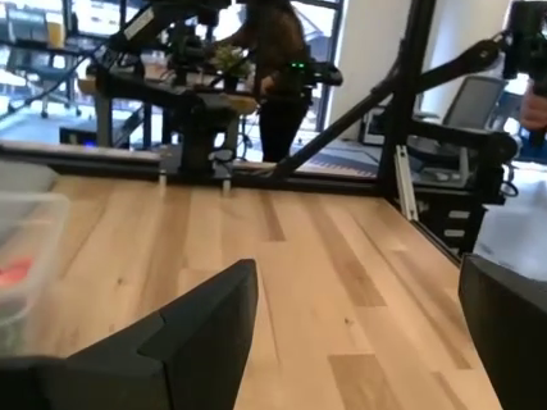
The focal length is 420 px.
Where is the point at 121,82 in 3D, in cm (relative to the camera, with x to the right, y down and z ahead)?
(-27.3, -22.1, 77.8)

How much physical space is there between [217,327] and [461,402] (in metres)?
0.324

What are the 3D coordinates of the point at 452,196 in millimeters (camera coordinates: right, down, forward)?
(372, -17, 825)

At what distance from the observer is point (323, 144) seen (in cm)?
75.1

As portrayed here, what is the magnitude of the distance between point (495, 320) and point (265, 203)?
24.39 inches

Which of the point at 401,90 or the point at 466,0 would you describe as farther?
the point at 466,0

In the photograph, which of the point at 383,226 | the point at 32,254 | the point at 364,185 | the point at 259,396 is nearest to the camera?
the point at 259,396

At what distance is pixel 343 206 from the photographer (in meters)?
0.731

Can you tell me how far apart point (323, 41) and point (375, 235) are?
4298 mm

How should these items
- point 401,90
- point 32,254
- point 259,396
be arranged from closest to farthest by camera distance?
point 259,396 → point 32,254 → point 401,90

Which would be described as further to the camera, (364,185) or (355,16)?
(355,16)

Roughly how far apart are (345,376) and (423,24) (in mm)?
623

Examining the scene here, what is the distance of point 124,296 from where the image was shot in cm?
41.6

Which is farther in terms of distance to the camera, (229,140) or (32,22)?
(32,22)

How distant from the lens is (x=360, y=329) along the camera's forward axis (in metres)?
0.401

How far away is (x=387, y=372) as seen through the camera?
35.0 cm

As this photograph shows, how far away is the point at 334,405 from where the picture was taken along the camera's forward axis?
311 millimetres

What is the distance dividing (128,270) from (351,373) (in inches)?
10.19

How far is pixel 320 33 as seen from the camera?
4472 millimetres

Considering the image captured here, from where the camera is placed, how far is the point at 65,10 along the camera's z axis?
369.3cm

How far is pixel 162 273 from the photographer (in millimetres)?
463

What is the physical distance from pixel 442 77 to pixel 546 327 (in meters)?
0.751

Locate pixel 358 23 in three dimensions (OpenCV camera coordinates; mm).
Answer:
(922, -1973, 4420)
